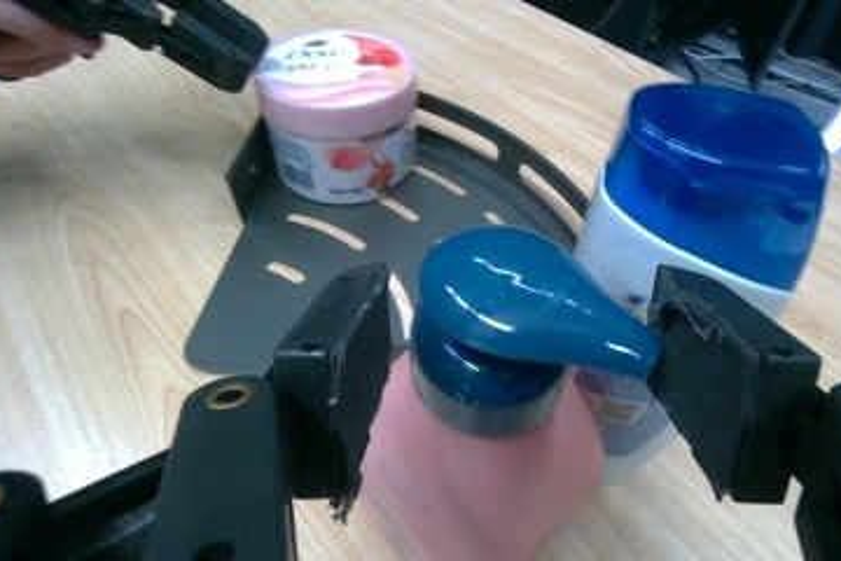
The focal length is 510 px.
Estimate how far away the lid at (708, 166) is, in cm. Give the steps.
True span ≈ 4.3 cm
Opposite edges: (624, 133), (819, 210)
Apparent span = sqrt((819 - 624)^2 + (210 - 133)^2) = 210 px
Depth = focal length * true span / apparent span = 510 * 4.3 / 210 = 10.4 cm
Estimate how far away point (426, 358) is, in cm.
11.2
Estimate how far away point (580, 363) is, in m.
0.089
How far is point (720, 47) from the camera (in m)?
1.932
